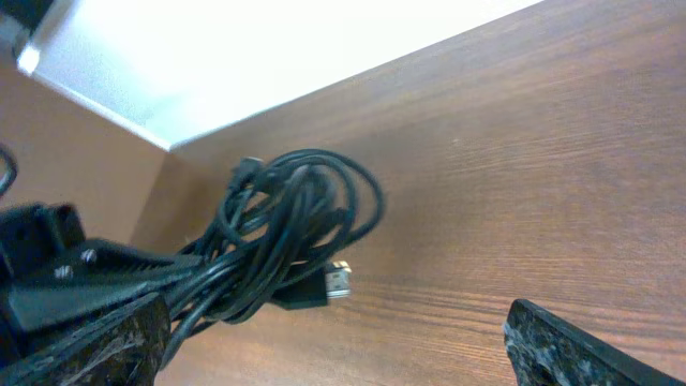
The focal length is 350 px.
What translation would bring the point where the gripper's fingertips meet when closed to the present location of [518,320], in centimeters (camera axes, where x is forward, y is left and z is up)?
(-0.6, -4.6, 0.2)

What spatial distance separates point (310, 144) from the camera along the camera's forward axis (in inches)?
24.92

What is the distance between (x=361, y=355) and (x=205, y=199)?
0.54 meters

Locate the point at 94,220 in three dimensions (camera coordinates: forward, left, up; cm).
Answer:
(89.3, 63.5, -7.5)

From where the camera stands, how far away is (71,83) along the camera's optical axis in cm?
83.8

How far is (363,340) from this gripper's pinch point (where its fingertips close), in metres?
0.34

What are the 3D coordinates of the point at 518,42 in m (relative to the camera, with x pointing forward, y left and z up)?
(0.450, -0.231, 0.194)

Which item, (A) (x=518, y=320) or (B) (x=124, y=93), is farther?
(B) (x=124, y=93)

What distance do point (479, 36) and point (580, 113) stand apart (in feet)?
0.65

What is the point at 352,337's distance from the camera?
1.361 ft

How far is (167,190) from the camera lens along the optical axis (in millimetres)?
945

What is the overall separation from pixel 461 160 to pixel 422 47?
233 millimetres

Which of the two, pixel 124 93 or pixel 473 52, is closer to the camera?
pixel 473 52

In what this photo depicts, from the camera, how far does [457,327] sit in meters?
0.35

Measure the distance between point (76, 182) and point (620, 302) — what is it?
1.08 metres

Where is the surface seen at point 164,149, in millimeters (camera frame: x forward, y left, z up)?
(1057, 537, 128)

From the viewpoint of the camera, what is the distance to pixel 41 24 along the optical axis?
0.72 meters

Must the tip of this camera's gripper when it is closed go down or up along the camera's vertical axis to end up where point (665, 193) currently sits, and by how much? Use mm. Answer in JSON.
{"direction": "up", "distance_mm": 33}

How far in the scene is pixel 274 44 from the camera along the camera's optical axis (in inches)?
24.08

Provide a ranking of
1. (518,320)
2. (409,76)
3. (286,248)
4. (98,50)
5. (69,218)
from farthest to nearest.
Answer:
(98,50), (409,76), (69,218), (286,248), (518,320)

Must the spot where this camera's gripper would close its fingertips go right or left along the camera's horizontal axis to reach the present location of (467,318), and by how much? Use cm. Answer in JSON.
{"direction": "right", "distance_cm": 12.7}

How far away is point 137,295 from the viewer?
167mm

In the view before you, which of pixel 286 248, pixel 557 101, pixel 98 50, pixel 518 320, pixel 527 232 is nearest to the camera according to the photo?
pixel 518 320

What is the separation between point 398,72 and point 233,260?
48.5cm

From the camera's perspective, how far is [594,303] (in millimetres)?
290

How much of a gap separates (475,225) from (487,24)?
307 millimetres

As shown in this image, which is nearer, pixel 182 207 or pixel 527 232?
pixel 527 232
